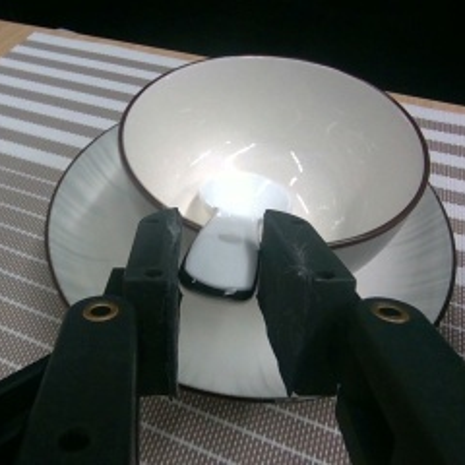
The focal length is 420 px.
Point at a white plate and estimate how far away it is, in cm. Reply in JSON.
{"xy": [101, 206], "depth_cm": 21.5}
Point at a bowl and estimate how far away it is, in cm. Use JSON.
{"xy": [278, 119], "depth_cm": 19.8}
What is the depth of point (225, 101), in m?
0.197
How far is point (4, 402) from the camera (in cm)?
6.4
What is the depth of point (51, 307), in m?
0.197
